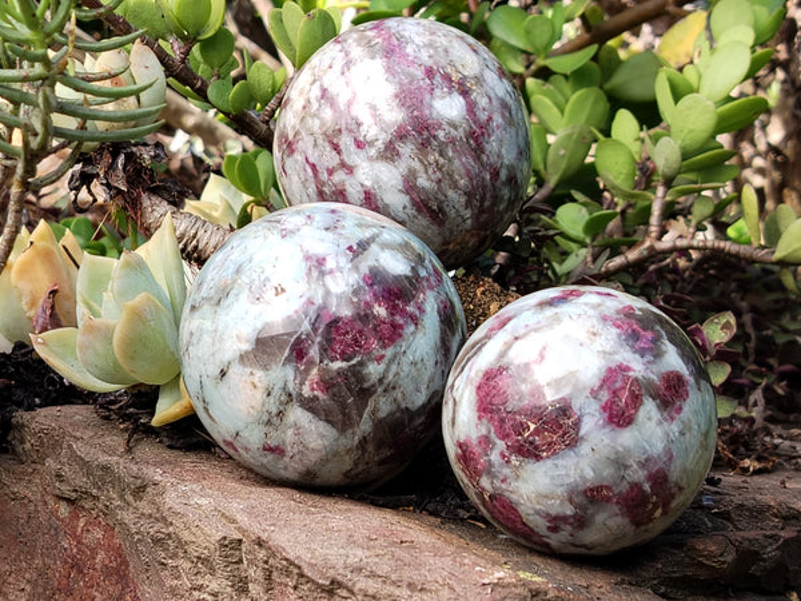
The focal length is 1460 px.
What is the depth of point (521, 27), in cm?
44.9
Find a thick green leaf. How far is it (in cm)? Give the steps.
Location: (167, 265)
Endpoints: (159, 226), (179, 322)
Apparent span = sqrt((179 - 159)^2 + (322 - 226)^2) = 98 px
Real span: about 2.4 cm
Depth = focal length * real span / apparent span = 1460 * 2.4 / 98 = 35.8 cm
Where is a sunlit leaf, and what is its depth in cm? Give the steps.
Location: (67, 358)
Endpoints: (31, 334), (111, 391)
Apparent span = sqrt((111 - 31)^2 + (391 - 334)^2) = 98 px
Real span: about 2.4 cm
Depth = focal length * real span / apparent span = 1460 * 2.4 / 98 = 35.8 cm
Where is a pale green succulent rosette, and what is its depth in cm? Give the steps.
Location: (127, 323)
Endpoints: (108, 390), (167, 217)
Apparent span = sqrt((167 - 108)^2 + (390 - 217)^2) = 183 px
Real span: about 4.4 cm
Depth = focal length * real span / apparent span = 1460 * 4.4 / 183 = 35.1 cm
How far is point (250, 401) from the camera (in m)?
0.317
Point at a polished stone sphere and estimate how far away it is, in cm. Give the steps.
Location: (322, 345)
Endpoints: (274, 478), (367, 211)
Apparent span = sqrt((367 - 274)^2 + (478 - 211)^2) = 283 px
Real span: about 6.2 cm
Depth = focal length * real span / apparent span = 1460 * 6.2 / 283 = 32.0 cm
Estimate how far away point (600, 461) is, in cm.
29.5
